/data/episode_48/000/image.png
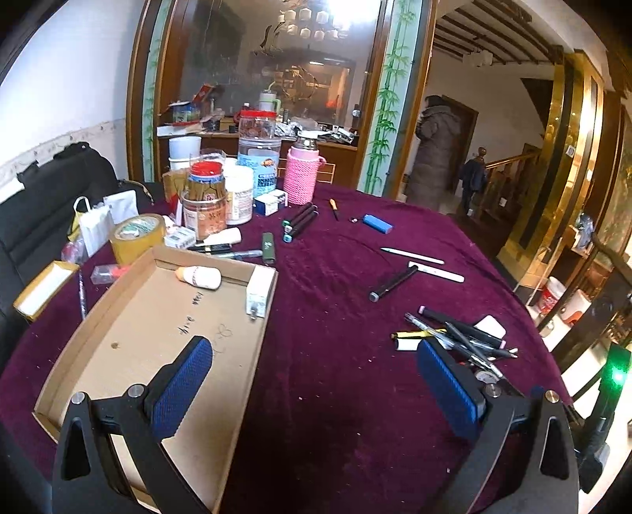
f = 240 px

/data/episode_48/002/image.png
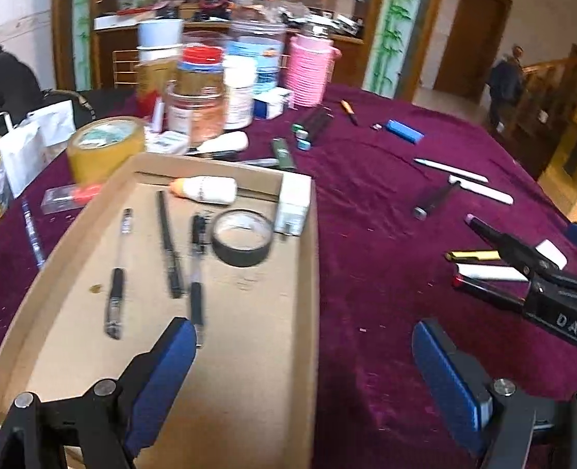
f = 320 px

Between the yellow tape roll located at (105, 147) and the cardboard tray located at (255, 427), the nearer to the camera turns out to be the cardboard tray.
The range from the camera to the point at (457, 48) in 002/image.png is 378 cm.
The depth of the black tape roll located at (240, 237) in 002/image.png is 30 cm.
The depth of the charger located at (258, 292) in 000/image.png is 27 cm.
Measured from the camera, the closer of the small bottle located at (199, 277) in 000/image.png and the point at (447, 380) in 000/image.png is the point at (447, 380) in 000/image.png.
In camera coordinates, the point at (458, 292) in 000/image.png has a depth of 41 cm.
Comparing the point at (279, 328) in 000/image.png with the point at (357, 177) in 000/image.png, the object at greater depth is the point at (357, 177) in 000/image.png.
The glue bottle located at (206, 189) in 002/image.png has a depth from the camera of 32 cm.
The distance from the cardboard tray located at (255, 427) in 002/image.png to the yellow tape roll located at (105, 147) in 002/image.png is 32 cm.
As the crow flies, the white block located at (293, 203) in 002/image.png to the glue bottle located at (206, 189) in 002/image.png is 10 cm.
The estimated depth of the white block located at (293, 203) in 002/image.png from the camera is 29 cm.
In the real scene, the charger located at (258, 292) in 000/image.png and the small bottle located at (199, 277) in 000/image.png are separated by 10 cm, point to point.
